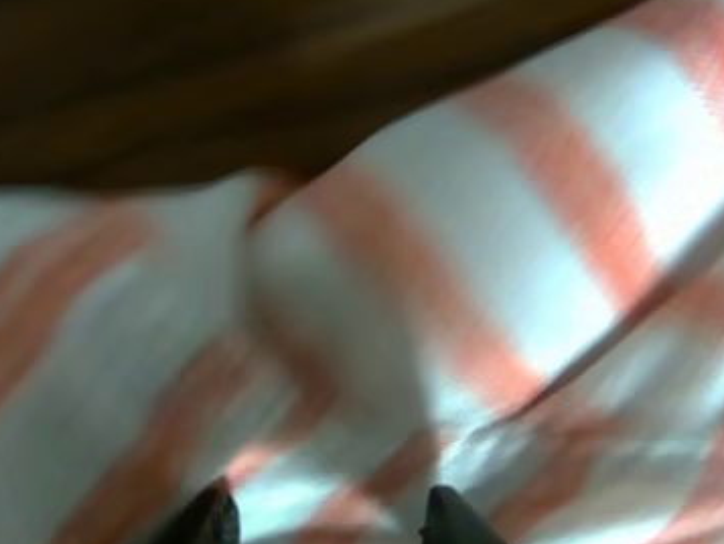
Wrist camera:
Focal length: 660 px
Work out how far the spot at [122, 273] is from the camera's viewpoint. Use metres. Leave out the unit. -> 0.090
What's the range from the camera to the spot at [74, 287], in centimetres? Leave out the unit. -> 9.0
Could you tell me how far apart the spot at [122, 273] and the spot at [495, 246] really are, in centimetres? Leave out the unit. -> 5.3
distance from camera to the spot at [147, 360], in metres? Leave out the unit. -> 0.092
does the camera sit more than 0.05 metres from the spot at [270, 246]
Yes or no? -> yes
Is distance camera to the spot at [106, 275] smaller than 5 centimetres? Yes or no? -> no
